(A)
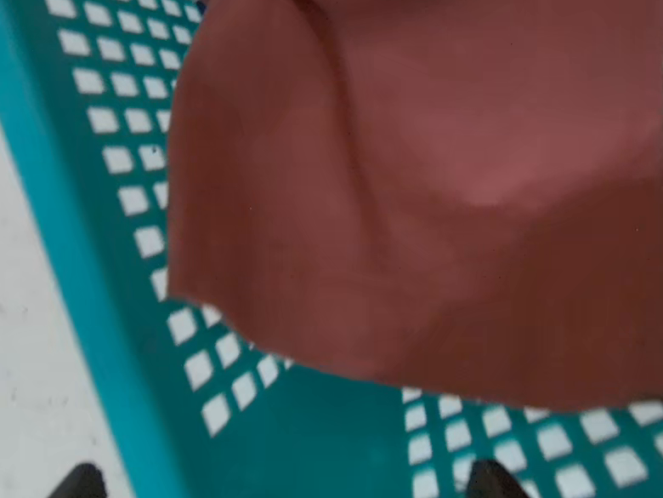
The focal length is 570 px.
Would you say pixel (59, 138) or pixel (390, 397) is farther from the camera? It would be pixel (390, 397).
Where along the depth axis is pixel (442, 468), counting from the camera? Somewhere near 15.0 cm.
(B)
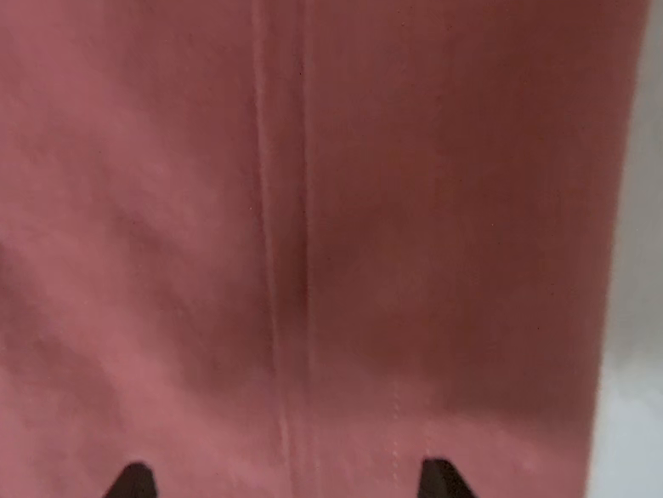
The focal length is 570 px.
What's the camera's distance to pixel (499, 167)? It's 10.2 cm away.
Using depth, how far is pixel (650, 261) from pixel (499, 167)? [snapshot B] It comes to 3.4 cm.
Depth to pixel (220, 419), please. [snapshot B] Roughly 11.7 cm from the viewpoint.
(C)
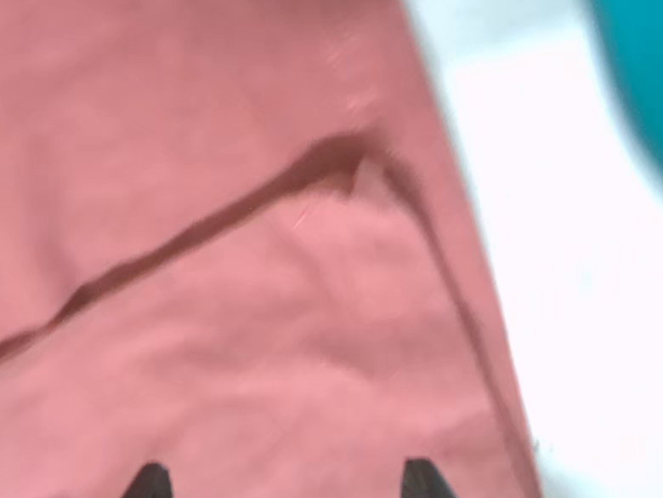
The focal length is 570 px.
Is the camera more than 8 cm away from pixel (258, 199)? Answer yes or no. Yes
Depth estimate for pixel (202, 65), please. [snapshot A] 15.9 cm.
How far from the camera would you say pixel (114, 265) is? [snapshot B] 10.3 cm or so.
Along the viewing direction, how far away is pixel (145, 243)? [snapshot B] It's roughly 10.2 cm from the lens.
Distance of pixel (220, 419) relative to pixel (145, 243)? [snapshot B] Close to 3.7 cm.
